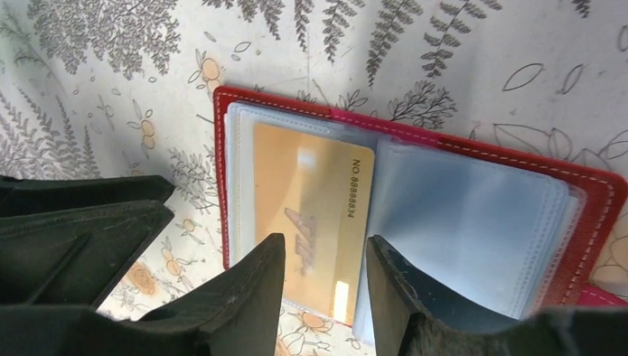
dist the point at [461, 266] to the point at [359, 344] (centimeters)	7.4
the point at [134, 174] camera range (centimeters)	24.0
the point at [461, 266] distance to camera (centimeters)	15.1
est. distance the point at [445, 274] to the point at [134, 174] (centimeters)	18.7
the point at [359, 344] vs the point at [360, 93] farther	point at [359, 344]
